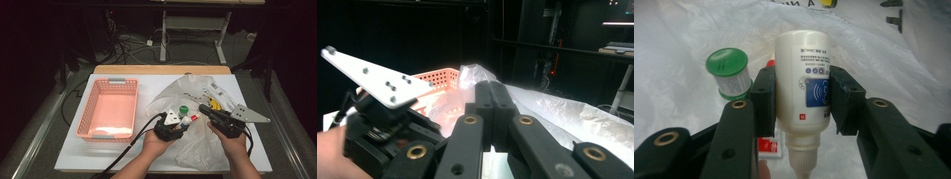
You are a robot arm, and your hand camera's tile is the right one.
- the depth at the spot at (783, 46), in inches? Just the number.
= 3.5
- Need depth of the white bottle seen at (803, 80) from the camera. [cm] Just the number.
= 8.6
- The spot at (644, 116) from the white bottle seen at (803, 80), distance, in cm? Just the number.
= 18.4
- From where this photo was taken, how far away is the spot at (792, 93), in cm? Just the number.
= 8.9
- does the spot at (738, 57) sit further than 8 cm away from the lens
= yes
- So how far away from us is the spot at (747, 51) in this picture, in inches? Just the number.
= 9.1
